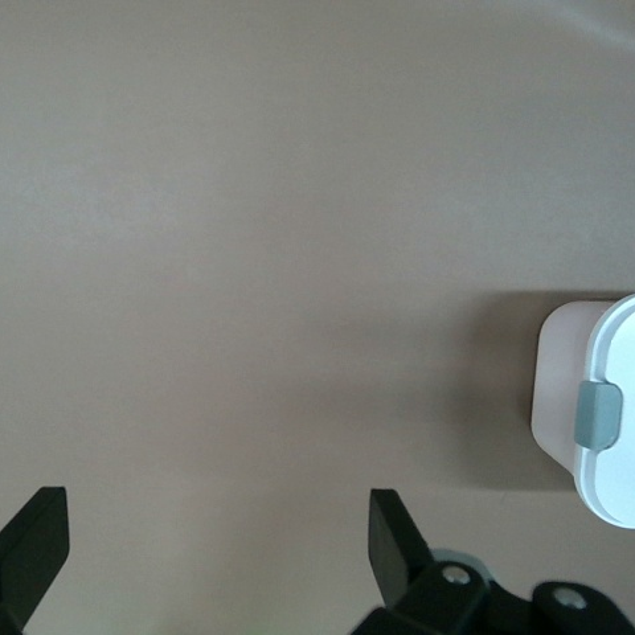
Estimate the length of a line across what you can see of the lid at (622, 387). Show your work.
Physical span ≈ 22.6 cm
Endpoints: (622, 300), (622, 525)
Span in the image = 525 − 300 = 225 px
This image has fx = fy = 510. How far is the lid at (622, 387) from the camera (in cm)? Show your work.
Distance = focal length × physical span ÷ span in the image = 510 × 22.6 ÷ 225 = 51.2 cm
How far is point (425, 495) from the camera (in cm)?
65.7
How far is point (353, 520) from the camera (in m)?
0.661
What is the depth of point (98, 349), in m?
0.628
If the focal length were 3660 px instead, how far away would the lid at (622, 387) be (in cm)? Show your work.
Distance = focal length × physical span ÷ span in the image = 3660 × 22.6 ÷ 225 = 367.6 cm
